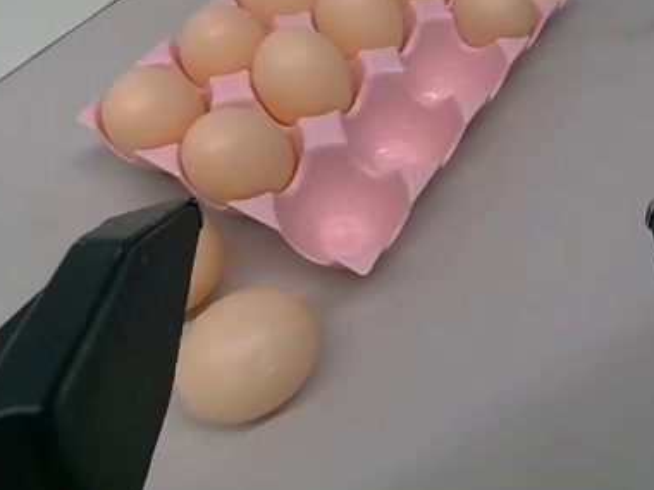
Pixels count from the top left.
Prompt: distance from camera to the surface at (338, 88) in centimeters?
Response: 26.8

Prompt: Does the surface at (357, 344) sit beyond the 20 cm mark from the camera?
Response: yes

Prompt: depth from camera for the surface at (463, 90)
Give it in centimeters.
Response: 29.6

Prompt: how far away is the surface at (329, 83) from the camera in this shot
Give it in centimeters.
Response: 26.5

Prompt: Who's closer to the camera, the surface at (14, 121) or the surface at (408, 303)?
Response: surface at (408, 303)

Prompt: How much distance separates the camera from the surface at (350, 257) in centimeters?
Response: 23.3

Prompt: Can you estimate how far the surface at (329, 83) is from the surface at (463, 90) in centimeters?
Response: 6.8

